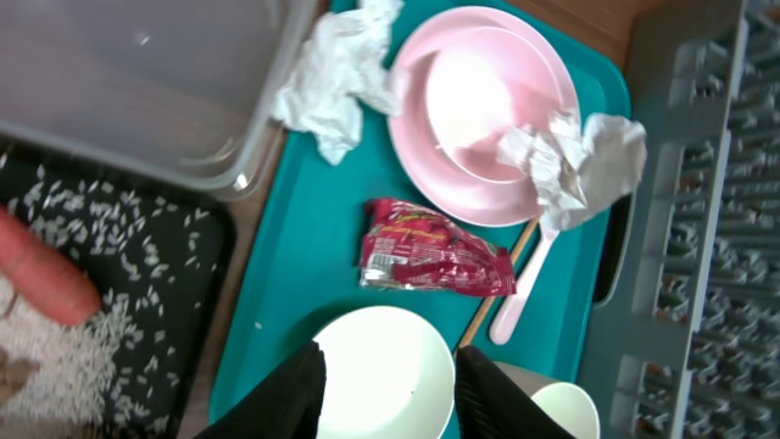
Would the carrot get closer to the centre if the camera's view shifted right? Return JSON.
=> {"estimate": "no"}
Because of the carrot, which side of the frame is the risky lane, left or right? Return JSON.
=> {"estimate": "left"}
